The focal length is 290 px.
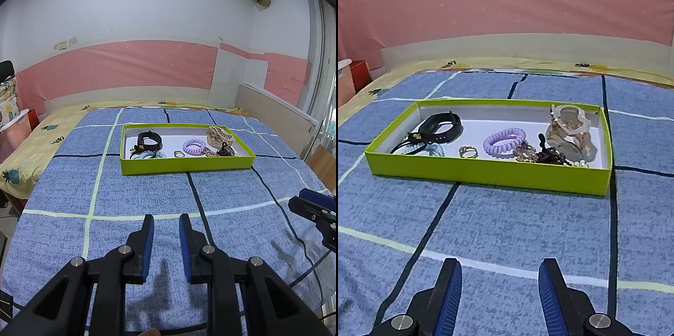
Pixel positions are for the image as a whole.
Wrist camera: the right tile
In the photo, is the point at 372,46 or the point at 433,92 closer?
the point at 433,92

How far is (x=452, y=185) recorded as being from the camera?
30.3cm

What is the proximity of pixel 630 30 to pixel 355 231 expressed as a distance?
4.825 feet

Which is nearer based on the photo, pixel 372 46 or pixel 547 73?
pixel 547 73

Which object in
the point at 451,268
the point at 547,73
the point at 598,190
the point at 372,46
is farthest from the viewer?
the point at 372,46

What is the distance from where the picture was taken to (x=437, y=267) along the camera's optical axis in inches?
8.56

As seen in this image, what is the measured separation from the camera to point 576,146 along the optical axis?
32.0cm

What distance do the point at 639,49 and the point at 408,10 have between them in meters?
1.323

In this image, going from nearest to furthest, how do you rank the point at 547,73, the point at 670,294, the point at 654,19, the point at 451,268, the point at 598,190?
the point at 451,268 → the point at 670,294 → the point at 598,190 → the point at 547,73 → the point at 654,19

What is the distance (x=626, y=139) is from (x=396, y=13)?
1.699m

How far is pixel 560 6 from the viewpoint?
1.277 m

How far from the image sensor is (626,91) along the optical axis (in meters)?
0.486

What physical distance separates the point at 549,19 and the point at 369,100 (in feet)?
3.253

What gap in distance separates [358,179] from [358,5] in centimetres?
182.2

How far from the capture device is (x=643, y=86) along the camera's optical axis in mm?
500

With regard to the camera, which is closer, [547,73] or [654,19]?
[547,73]

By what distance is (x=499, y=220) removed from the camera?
258 millimetres

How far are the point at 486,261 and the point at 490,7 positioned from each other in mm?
1497

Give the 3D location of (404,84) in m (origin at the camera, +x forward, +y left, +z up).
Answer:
(0.609, 0.229, 0.196)

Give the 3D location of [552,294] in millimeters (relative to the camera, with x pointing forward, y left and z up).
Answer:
(91, -16, -43)

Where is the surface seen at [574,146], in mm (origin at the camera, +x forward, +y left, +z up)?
(320, -77, 26)

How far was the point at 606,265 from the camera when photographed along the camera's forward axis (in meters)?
0.211

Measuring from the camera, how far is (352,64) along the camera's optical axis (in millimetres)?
1562
